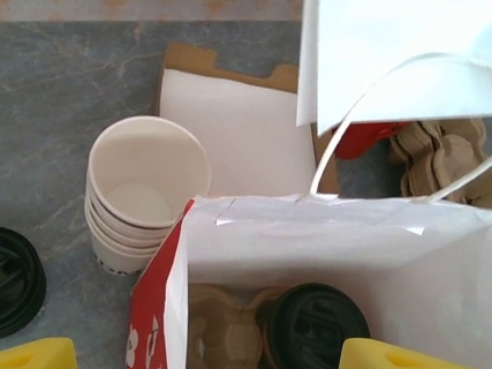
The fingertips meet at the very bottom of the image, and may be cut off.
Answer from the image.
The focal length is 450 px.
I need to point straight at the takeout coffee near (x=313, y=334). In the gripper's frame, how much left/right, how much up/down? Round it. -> right by 9 centimeters, down by 20 centimeters
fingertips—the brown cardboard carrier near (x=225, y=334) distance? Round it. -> 34 centimeters
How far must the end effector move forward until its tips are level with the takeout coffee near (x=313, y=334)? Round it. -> 21 centimeters
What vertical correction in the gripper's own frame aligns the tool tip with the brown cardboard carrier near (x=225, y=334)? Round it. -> down by 23 centimeters
